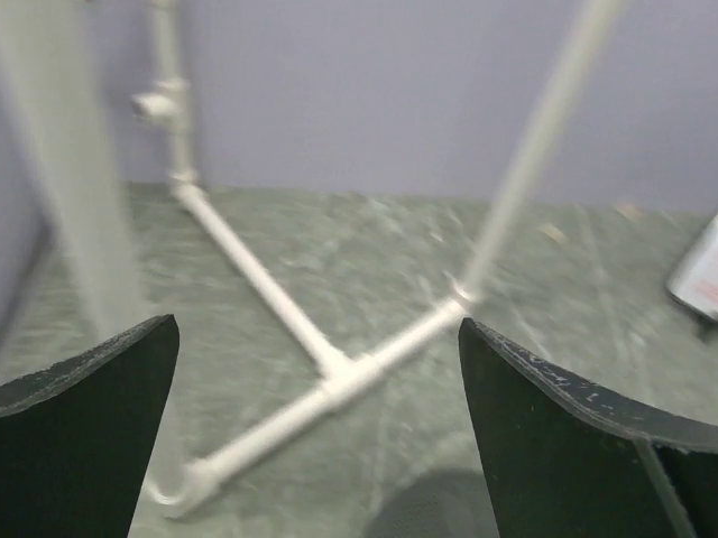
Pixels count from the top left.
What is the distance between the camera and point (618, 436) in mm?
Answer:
67 millimetres
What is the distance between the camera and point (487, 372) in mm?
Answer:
121 millimetres
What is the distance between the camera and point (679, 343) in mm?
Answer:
645 millimetres
